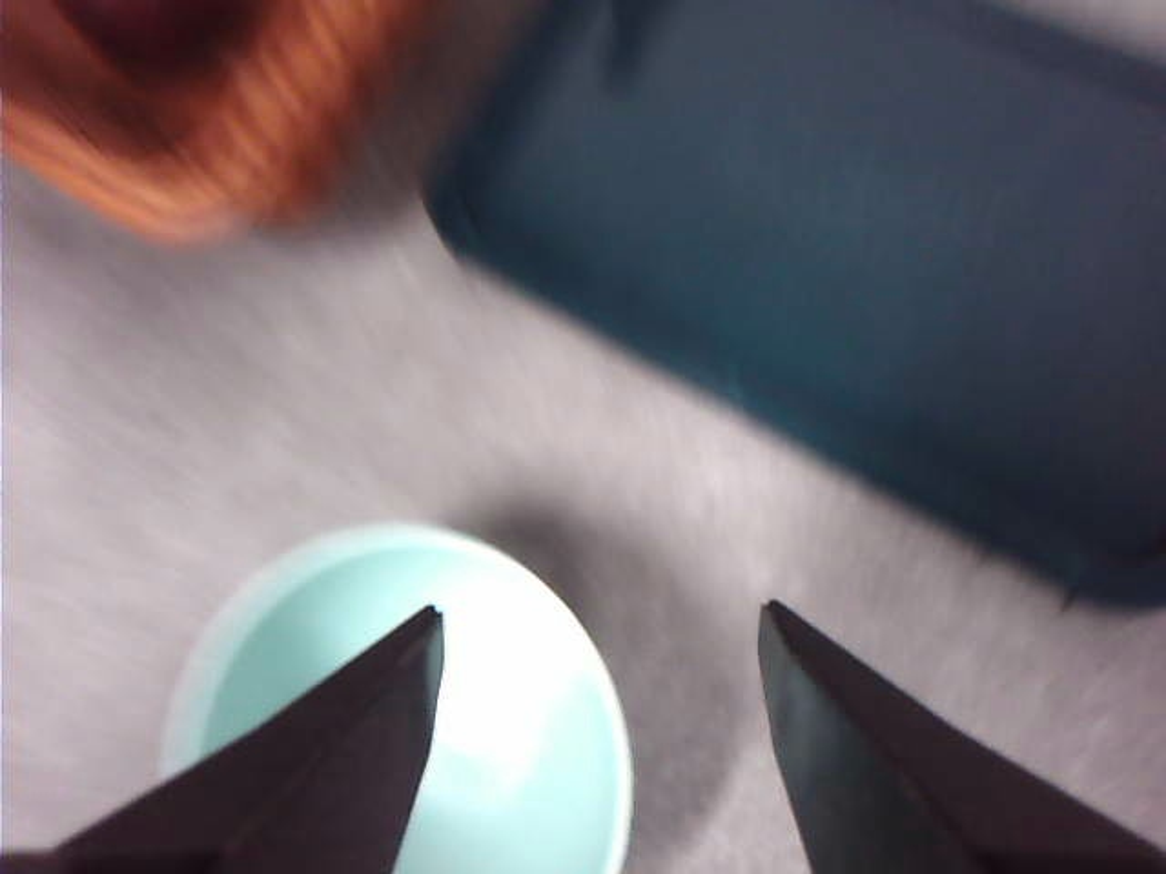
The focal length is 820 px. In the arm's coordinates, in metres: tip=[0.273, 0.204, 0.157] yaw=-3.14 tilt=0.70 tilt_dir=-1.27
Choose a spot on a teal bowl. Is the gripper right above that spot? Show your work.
Teal bowl: at (523, 792)
Spot straight below the gripper: (703, 658)
Error right in the picture ≈ -0.053 m
Error up in the picture ≈ -0.039 m
Picture right, in the arm's axes = (cos(yaw), sin(yaw)) = (cos(-3.14), sin(-3.14)) = (-1.000, -0.002)
Picture up, in the arm's axes = (-sin(yaw), cos(yaw)) = (0.002, -1.000)
Move = error right × picture right + error up × picture up = -0.053 × (-1.000, -0.002) + (-0.039) × (0.002, -1.000) = (0.053, 0.039) m
New position = tip + move = (0.273, 0.204) + (0.053, 0.039) = (0.326, 0.243) m
Length of the move = √(0.053² + 0.039²) = 0.066 m
Lined up (within 0.02 m)? 0.066 ≥ 0.02, so no
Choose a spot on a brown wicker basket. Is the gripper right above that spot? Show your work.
Brown wicker basket: at (115, 132)
Spot straight below the gripper: (703, 658)
Error right in the picture ≈ -0.210 m
Error up in the picture ≈ 0.188 m
Picture right, in the arm's axes = (cos(yaw), sin(yaw)) = (cos(-3.14), sin(-3.14)) = (-1.000, -0.002)
Picture up, in the arm's axes = (-sin(yaw), cos(yaw)) = (0.002, -1.000)
Move = error right × picture right + error up × picture up = -0.210 × (-1.000, -0.002) + 0.188 × (0.002, -1.000) = (0.210, -0.188) m
New position = tip + move = (0.273, 0.204) + (0.210, -0.188) = (0.483, 0.016) m
Length of the move = √(0.210² + (-0.188)²) = 0.282 m
Lined up (within 0.02 m)? 0.282 ≥ 0.02, so no
